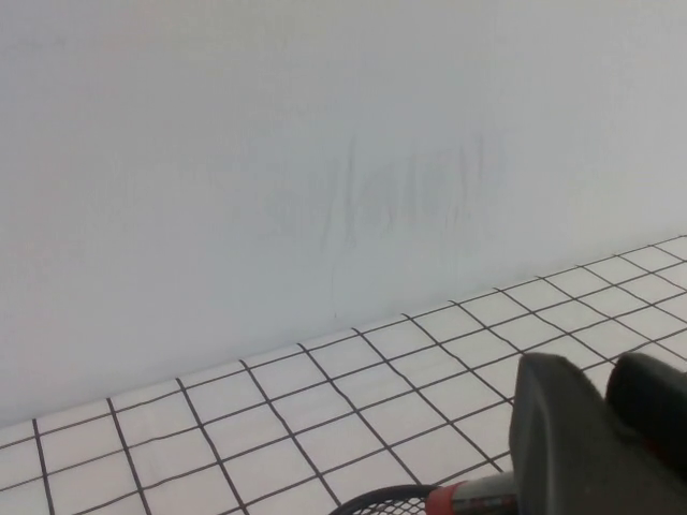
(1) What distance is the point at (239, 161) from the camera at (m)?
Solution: roughly 0.44 m
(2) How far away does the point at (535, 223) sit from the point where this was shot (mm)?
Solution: roughly 582 mm
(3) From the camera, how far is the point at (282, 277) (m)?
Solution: roughly 0.49 m
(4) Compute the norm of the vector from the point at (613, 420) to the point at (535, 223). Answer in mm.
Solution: roughly 520 mm
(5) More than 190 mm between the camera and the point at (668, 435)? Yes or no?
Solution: no
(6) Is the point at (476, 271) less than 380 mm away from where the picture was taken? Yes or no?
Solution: no
